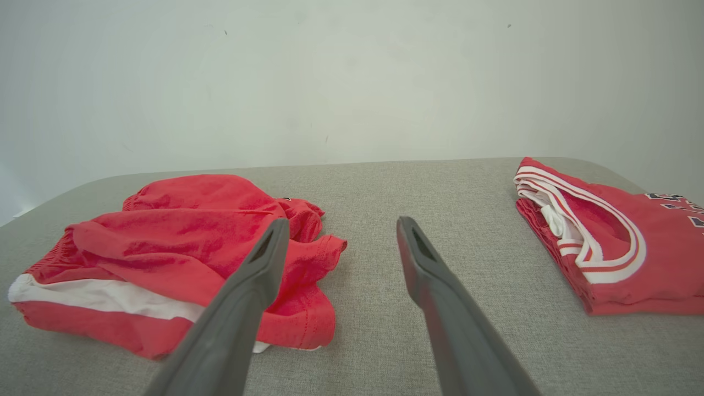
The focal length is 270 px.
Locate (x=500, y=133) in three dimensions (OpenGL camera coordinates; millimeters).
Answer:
(334, 195, -607)

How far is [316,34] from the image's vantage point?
0.549 metres

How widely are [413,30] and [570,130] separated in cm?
40.4

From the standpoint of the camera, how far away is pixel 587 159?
611 millimetres

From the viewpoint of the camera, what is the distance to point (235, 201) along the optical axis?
0.283 m

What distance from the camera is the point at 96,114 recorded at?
0.689 meters

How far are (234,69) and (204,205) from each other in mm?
450

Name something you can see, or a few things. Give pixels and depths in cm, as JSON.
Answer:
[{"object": "jersey", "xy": [633, 259], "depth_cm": 20.2}, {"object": "shorts", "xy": [182, 230], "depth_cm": 24.8}]

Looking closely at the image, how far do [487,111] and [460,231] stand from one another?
432mm

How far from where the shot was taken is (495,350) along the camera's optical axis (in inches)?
2.39

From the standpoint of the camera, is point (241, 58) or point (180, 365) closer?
point (180, 365)

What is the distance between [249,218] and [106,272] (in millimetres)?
135

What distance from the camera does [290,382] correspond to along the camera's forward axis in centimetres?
18.3

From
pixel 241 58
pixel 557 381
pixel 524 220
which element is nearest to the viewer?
pixel 557 381

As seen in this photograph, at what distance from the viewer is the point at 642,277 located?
0.193m

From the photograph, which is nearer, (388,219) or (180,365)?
(180,365)

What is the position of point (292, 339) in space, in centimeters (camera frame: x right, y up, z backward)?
(-3.8, -7.5, -16.9)

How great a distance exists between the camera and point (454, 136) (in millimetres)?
622
